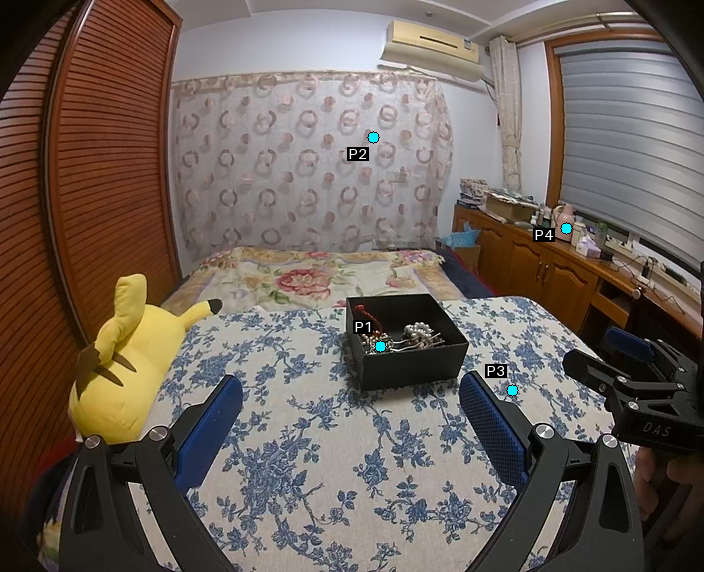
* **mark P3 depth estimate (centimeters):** 29
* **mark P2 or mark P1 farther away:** mark P2
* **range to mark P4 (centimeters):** 128
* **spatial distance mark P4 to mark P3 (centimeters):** 163
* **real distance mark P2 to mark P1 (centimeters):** 205
